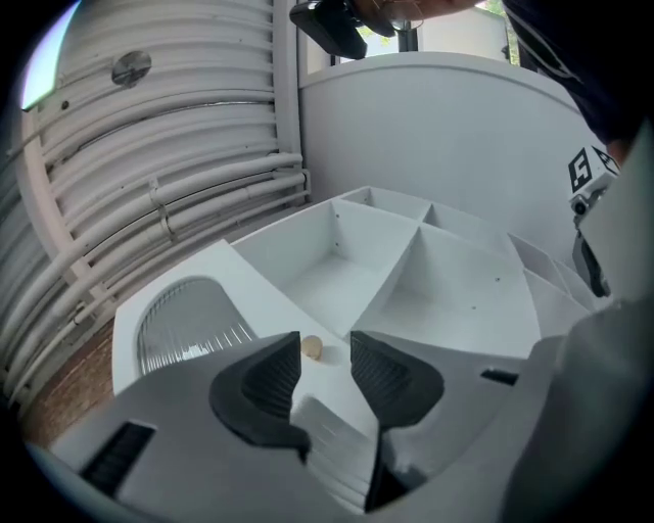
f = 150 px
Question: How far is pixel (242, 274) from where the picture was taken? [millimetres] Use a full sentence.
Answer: From the viewpoint of this photo, pixel (242, 274) is 231 mm away.

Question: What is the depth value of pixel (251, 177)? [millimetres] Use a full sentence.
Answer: Pixel (251, 177) appears at a camera distance of 1122 mm.

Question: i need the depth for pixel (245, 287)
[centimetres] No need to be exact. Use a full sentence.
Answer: From the viewpoint of this photo, pixel (245, 287) is 21 cm away.

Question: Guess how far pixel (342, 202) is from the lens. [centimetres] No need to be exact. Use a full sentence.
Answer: Measured from the camera, pixel (342, 202) is 54 cm away.

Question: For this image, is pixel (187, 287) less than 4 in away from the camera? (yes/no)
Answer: No.

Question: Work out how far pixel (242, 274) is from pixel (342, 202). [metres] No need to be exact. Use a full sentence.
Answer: Between pixel (242, 274) and pixel (342, 202), the distance is 0.43 m.

